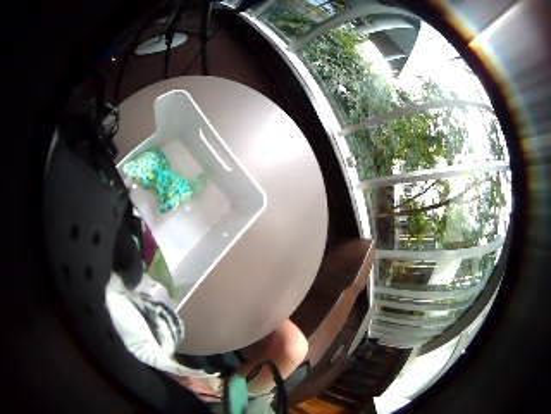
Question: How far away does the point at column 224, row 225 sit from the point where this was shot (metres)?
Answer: 0.241

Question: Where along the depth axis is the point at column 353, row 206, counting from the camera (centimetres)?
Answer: 117.1

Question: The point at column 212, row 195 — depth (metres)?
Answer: 0.289

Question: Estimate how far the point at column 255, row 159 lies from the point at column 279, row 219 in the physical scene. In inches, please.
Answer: 7.9

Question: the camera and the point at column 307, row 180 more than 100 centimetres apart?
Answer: no

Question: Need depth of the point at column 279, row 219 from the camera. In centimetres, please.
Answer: 41.1

